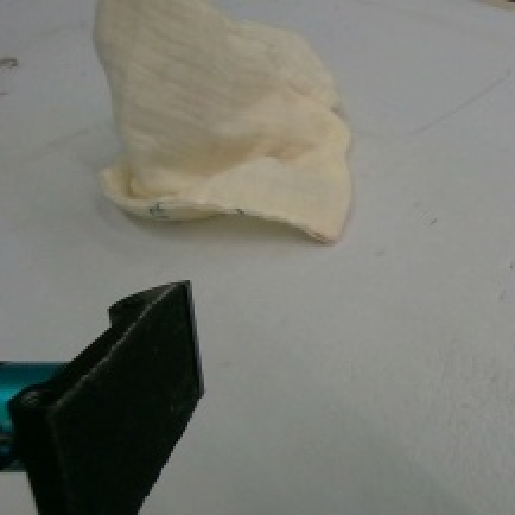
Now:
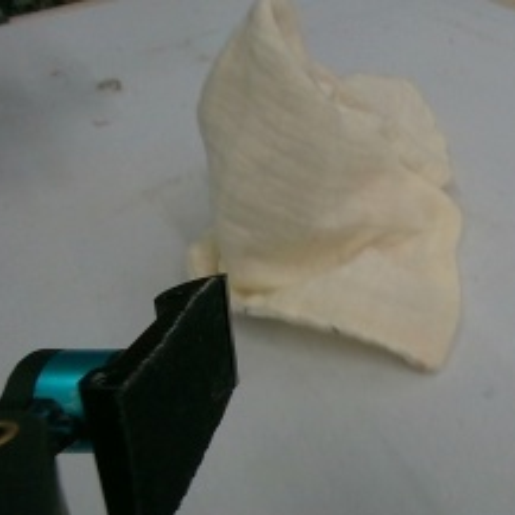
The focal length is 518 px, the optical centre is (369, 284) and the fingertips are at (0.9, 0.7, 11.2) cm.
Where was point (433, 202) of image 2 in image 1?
[323, 119]
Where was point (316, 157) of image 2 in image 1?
[206, 62]
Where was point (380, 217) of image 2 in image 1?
[275, 128]
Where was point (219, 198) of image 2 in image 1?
[123, 108]
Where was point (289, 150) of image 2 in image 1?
[180, 55]
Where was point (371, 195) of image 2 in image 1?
[264, 109]
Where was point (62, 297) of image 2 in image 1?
out of view
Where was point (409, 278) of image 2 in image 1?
[305, 175]
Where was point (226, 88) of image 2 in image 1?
[117, 7]
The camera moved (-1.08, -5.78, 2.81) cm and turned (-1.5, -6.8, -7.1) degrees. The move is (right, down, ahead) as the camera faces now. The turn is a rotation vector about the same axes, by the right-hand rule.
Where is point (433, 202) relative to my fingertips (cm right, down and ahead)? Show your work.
Match in image 1: (323, 119)
Lens distortion: small
Without the rotation = (323, 119) rotated by (1.5, 6.8, 7.1) degrees = (406, 104)
Disparity in y = 104 - 202 = -98 px
Pixels from centre = 104 - 284 = -180 px
Depth = (focal length * move down - pixels from centre * move ahead) / disparity = (518 * (-5.78) - (-180) * 2.81) / (-98) = (-2994.04 - (-505.8)) / (-98) = -2488.24 / (-98) = 25.4 cm
Right of the camera = (x - centre x) * depth / focal length = (433 - 369) * 25.4 / 518 = 3.1 cm
Down from the camera = (y - centre y) * depth / focal length = (202 - 284) * 25.4 / 518 = -4.0 cm
Offset = (right, down, depth) - fingertips = (3.1, -4.0, 25.4) - (0.9, 0.7, 11.2) = (2.2, -4.7, 14.2) cm
Would the fingertips close on that exact spot? no
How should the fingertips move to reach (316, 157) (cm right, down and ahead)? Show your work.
Match in image 1: (206, 62)
Lens distortion: small
Without the rotation = (206, 62) rotated by (1.5, 6.8, 7.1) degrees = (298, 37)
Disparity in y = 37 - 157 = -120 px
Pixels from centre = 37 - 284 = -247 px
Depth = (focal length * move down - pixels from centre * move ahead) / disparity = (518 * (-5.78) - (-247) * 2.81) / (-120) = (-2994.04 - (-694.07)) / (-120) = -2299.97 / (-120) = 19.2 cm
Right of the camera = (x - centre x) * depth / focal length = (316 - 369) * 19.2 / 518 = -2.0 cm
Down from the camera = (y - centre y) * depth / focal length = (157 - 284) * 19.2 / 518 = -4.7 cm
Offset = (right, down, depth) - fingertips = (-2.0, -4.7, 19.2) - (0.9, 0.7, 11.2) = (-2.9, -5.4, 8.0) cm
Would the fingertips close on that exact spot? no
